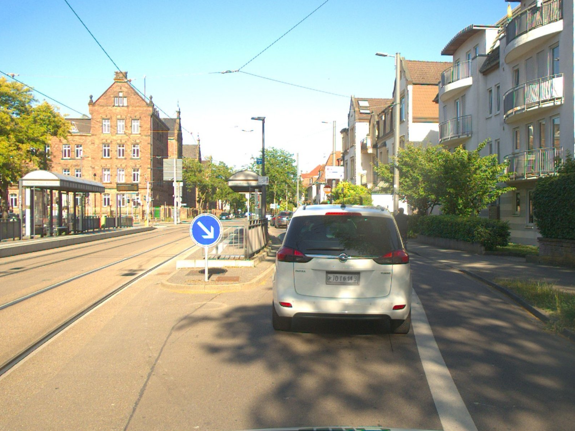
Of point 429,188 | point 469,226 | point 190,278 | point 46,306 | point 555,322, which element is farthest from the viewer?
point 429,188

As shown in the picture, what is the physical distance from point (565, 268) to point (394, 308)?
30.3 ft

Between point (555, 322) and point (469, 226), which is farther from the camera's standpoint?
point (469, 226)

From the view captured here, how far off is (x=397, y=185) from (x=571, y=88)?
36.9ft

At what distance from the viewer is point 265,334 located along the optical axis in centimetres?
736

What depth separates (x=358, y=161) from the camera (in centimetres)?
6377

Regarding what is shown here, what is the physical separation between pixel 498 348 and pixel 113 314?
563 centimetres

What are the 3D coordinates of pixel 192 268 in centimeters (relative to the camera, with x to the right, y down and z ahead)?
(-235, 124, 1447)

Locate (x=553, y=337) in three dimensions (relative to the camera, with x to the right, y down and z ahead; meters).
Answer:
(3.48, 1.51, 7.43)

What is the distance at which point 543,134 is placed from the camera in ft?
80.6

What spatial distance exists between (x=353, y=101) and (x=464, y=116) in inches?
1308

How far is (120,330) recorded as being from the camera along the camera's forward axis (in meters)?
7.75

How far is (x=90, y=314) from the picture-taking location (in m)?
9.00

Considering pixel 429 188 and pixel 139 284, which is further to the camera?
pixel 429 188

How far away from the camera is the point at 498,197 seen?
2999 cm

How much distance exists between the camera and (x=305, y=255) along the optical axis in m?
6.99

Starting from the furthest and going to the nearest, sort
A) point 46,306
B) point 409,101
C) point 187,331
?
point 409,101 > point 46,306 > point 187,331

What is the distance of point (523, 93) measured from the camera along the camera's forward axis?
24.2 m

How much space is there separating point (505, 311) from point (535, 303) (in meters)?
0.72

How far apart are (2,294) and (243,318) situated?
5.51 metres

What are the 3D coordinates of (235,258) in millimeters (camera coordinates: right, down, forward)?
(-1341, 1067, 15161)

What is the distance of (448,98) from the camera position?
35.8 meters

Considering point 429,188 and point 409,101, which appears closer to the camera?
point 429,188
